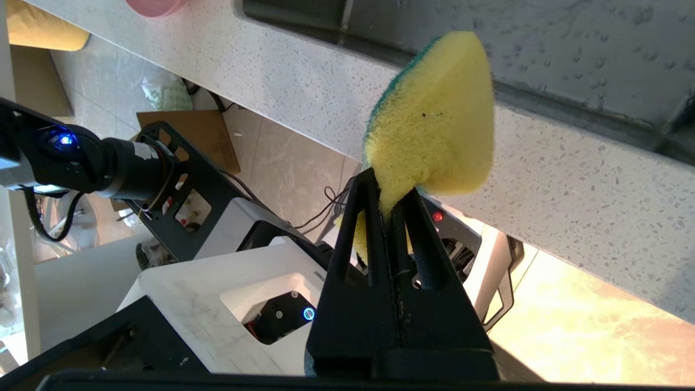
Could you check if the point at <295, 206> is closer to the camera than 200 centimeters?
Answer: yes
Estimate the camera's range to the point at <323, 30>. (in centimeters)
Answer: Looks like 56.0 centimeters.
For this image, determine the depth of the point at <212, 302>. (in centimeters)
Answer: 27.1 centimeters, roughly.
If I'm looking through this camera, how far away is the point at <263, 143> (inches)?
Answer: About 62.3 inches.
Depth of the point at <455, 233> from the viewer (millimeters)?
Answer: The point at <455, 233> sits about 987 millimeters away.
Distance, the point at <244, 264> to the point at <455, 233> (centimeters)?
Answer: I'd say 75.5 centimeters.
